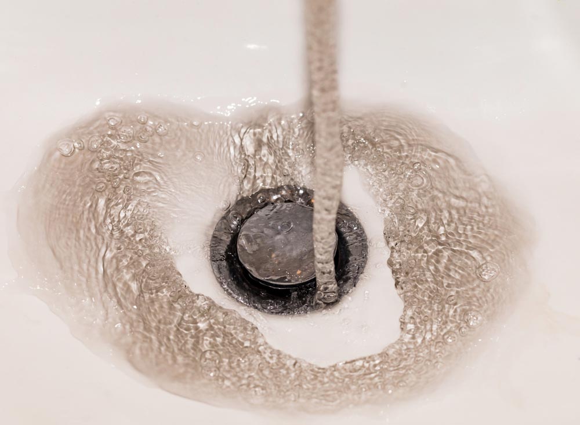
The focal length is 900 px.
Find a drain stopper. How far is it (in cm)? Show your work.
Pixel: (281, 251)
Endpoints: (210, 251), (367, 252)
Span in the image = √((367 − 210)² + (252 − 251)²) = 157 px
Real span ≈ 6.4 cm
Distance = focal length × real span / span in the image = 900 × 6.4 / 157 = 36.7 cm
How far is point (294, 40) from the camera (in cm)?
37.5
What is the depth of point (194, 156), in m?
0.375
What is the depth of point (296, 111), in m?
0.380
